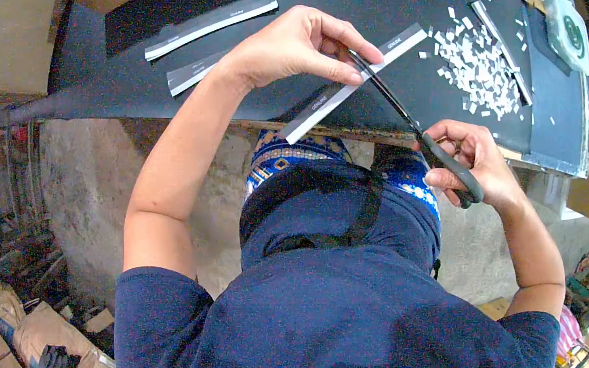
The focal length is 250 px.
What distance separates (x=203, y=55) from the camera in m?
0.288

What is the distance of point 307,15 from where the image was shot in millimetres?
179

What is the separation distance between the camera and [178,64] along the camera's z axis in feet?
0.952

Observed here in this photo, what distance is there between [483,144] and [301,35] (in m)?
0.201

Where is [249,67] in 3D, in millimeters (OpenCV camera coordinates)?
(-39, -98, 191)

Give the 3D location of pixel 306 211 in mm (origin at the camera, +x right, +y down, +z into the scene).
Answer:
(17, 39, 349)

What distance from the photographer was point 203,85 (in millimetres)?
199

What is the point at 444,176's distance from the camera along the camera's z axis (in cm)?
19.2

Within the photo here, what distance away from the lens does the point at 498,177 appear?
173mm

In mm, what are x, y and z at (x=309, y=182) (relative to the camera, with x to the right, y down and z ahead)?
(22, -2, 381)

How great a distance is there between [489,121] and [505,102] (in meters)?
0.052

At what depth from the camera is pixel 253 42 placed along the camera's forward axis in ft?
0.603

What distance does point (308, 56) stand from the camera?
0.188m

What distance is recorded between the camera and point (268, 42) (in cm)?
18.2
